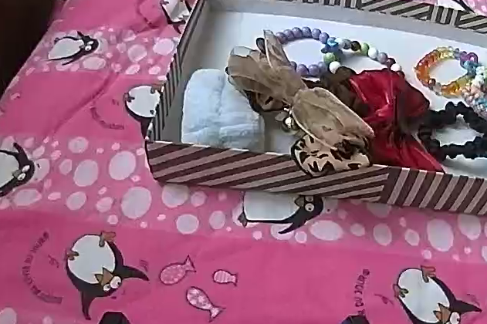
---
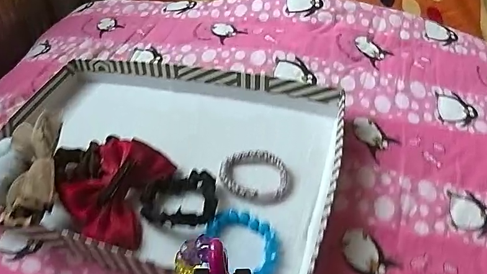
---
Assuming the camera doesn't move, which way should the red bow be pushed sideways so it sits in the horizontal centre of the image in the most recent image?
Right.
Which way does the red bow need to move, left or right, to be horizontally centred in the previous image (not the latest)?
Left.
